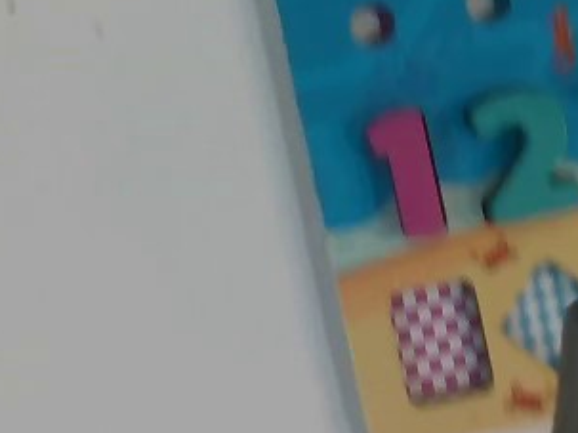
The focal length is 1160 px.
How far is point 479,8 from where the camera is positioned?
0.328m

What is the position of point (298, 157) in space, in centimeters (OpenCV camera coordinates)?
(0.3, -1.7, 33.3)

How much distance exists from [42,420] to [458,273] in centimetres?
12.5

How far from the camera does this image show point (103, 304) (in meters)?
0.335

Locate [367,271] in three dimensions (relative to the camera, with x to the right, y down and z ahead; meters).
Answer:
(0.022, 0.016, 0.330)

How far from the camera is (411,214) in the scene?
0.323 m

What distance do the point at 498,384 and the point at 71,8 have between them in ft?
0.533

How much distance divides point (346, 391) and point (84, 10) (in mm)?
133

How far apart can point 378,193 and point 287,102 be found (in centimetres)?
3.7

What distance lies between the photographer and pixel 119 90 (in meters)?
0.334

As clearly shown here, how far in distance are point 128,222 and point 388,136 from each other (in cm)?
7.8

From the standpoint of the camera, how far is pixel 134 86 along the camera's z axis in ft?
1.095

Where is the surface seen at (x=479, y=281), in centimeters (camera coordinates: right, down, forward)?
(5.4, 1.8, 32.9)

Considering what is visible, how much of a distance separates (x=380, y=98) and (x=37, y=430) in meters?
0.135

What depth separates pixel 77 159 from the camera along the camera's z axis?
0.335m

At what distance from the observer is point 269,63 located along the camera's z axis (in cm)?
33.3

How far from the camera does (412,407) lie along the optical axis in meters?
0.331

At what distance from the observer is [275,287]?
334 millimetres
